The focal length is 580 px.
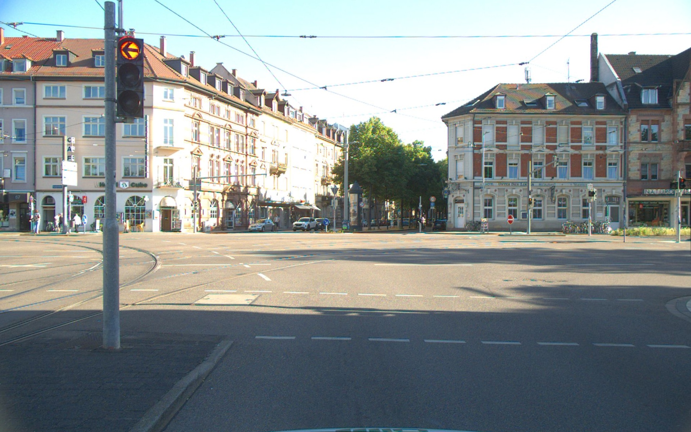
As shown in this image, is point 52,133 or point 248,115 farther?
point 248,115

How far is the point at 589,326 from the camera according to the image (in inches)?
320

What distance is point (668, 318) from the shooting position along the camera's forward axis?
8884 millimetres

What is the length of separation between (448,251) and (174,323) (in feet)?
52.6

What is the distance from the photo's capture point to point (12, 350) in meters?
6.01

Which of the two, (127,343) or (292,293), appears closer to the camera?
(127,343)

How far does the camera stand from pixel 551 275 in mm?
14525

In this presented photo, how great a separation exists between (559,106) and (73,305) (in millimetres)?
57218

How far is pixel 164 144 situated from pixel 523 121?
1408 inches

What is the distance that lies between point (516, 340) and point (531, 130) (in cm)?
5407

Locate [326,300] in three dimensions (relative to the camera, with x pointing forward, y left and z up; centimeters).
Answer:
(983, 41, -142)

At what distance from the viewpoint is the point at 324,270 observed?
1485 cm

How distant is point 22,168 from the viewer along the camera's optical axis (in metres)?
57.4

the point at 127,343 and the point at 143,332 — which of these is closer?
the point at 127,343

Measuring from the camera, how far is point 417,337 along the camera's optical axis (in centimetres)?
725

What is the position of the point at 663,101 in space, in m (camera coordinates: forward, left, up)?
(58.37, -31.33, 10.60)

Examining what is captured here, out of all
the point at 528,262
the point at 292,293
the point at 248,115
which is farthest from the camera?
the point at 248,115

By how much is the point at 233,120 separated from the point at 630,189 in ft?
146

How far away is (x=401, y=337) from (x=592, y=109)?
2250 inches

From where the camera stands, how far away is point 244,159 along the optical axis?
72768 millimetres

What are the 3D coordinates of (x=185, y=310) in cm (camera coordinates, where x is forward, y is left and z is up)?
(840, 239, -135)

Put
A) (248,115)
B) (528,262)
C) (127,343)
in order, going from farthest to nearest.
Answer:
1. (248,115)
2. (528,262)
3. (127,343)

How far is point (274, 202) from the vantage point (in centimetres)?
7885
